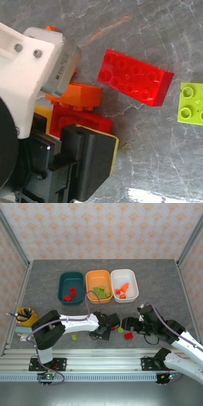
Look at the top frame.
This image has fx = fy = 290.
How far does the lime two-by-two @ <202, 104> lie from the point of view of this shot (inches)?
8.5 in or so.
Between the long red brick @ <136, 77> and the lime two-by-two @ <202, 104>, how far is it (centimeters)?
The distance is about 6.2 cm.
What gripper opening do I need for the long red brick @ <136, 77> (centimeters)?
Looks like 3.2 cm.
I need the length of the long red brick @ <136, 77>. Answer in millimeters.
Somewhere around 66 mm.
